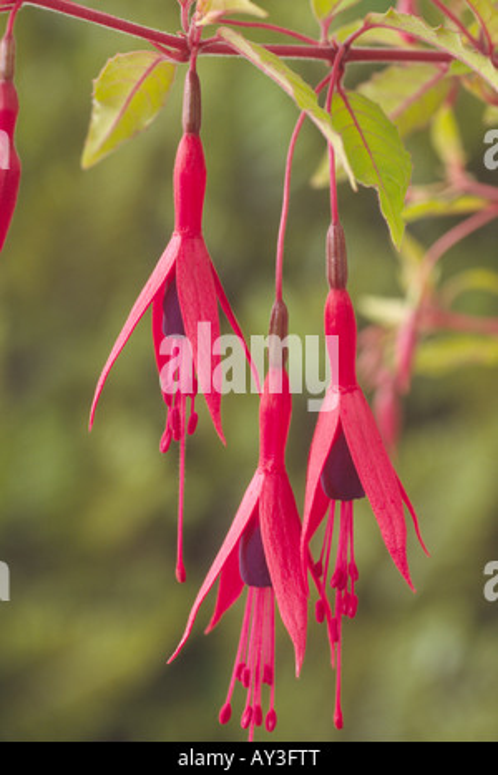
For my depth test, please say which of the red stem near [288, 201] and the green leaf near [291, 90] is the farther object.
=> the red stem
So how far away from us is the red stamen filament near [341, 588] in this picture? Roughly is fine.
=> 0.17 m
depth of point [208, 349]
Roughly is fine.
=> 0.15 m
